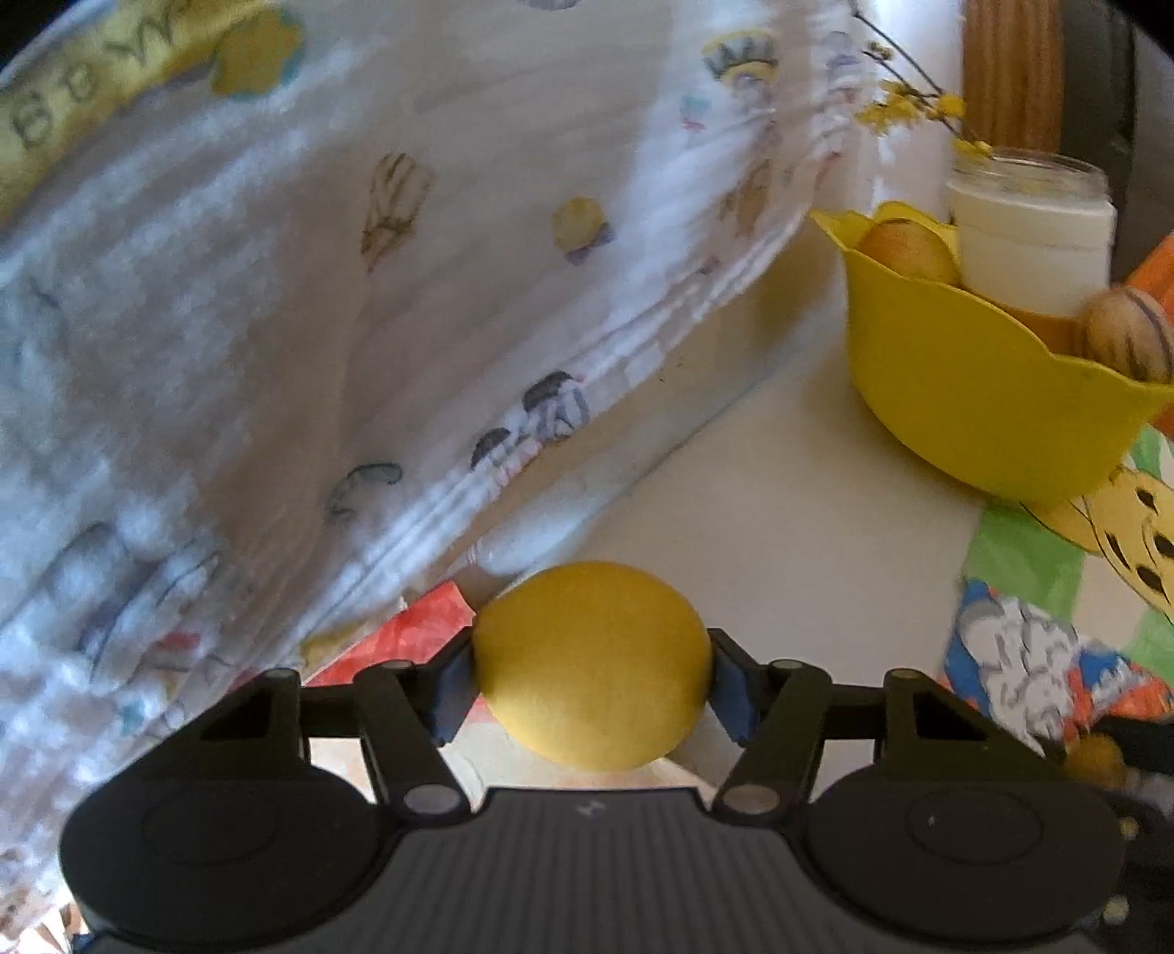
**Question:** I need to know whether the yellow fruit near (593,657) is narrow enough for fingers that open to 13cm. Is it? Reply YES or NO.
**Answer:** YES

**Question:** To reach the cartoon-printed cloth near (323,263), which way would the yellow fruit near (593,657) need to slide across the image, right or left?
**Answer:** Left

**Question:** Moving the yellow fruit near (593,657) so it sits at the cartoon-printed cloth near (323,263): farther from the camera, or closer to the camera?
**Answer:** Closer

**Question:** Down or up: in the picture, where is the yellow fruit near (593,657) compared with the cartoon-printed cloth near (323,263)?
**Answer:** Down

